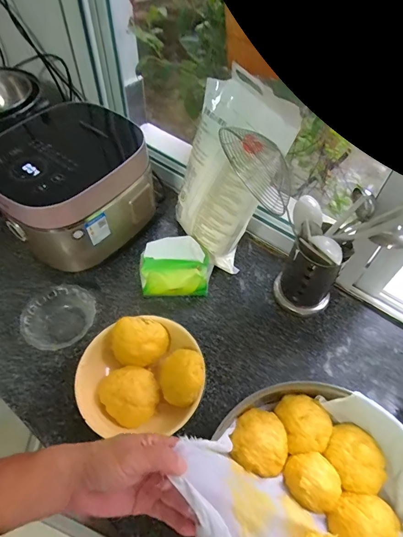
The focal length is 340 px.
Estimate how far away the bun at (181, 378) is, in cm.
56.3
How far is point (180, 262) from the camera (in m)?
0.666
